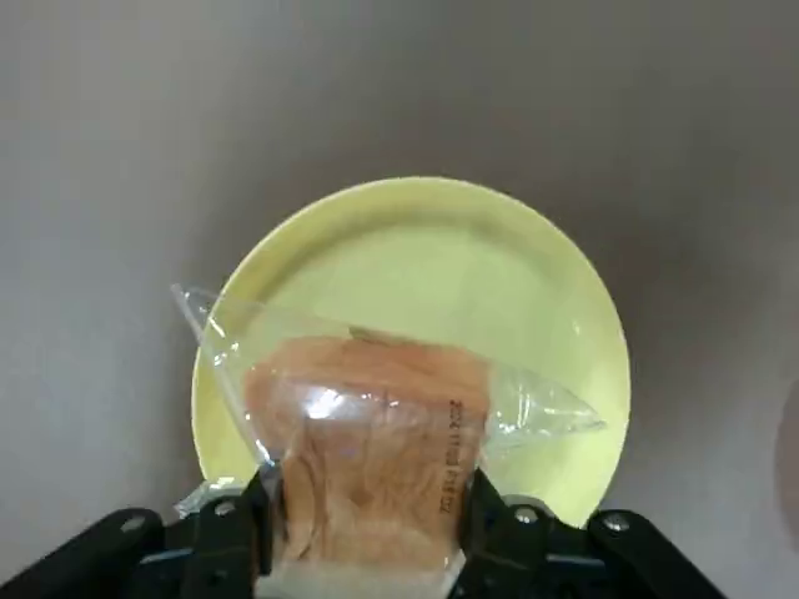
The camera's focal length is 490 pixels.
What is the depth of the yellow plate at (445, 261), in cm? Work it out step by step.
Real size ~ 16.7 cm
Edges: (313, 204), (626, 428)
Apparent size = sqrt((626 - 313)**2 + (428 - 204)**2) = 385 px
Distance = focal length * real size / apparent size = 490 * 16.7 / 385 = 21.3 cm
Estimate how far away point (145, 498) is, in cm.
21.0
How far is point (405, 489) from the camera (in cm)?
11.8
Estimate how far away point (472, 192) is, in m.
0.202
